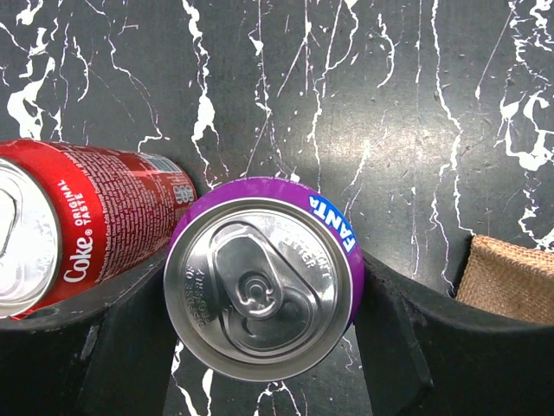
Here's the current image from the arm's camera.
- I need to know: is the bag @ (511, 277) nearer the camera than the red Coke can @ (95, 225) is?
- Nope
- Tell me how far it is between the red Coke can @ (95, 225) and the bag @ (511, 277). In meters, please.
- 0.184 m
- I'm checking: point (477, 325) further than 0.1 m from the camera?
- Nope
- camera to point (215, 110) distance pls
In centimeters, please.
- 20.7 cm
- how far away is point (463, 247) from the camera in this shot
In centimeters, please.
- 19.5 cm
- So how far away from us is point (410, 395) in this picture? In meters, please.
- 0.082 m
